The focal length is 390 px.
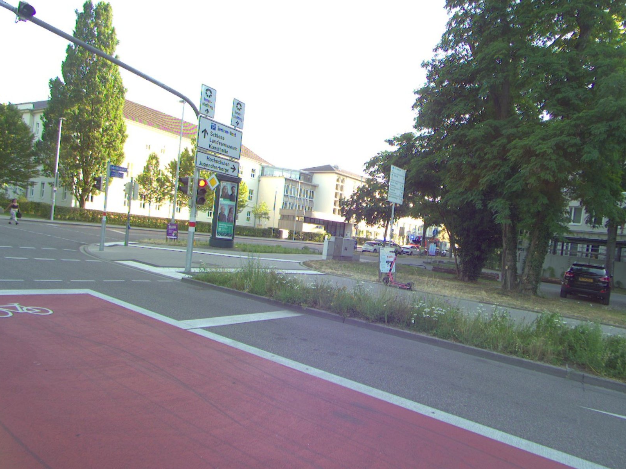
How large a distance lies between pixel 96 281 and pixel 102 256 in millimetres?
6214

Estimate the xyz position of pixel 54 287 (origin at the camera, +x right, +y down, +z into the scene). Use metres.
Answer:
(-5.10, 1.02, 7.87)

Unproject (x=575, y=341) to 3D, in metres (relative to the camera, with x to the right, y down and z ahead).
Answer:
(4.25, 1.67, 6.00)

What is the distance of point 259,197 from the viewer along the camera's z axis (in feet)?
253

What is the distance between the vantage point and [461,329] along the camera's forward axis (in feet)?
23.4

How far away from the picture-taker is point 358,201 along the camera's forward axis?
36835 mm

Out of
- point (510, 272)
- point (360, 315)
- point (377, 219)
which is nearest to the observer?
point (360, 315)

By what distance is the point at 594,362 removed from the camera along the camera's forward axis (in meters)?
5.72

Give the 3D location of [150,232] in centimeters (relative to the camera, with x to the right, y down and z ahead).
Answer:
(-1492, -18, 3626)

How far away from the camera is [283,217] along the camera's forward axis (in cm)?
6814

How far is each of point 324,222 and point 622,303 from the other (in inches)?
2097

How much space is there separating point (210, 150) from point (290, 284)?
18.0 ft

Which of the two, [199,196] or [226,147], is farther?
[199,196]

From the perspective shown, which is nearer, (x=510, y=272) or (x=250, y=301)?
(x=250, y=301)

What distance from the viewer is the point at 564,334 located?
6508 mm

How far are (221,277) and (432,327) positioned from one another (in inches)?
237

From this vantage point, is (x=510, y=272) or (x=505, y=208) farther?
(x=510, y=272)

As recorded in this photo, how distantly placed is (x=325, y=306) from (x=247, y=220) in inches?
2697

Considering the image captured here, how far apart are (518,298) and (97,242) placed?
20.6 meters

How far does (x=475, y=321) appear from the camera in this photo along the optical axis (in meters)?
7.58

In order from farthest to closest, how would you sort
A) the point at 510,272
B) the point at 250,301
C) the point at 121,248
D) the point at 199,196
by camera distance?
the point at 199,196 → the point at 121,248 → the point at 510,272 → the point at 250,301

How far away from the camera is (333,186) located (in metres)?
78.3

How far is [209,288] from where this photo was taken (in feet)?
34.3
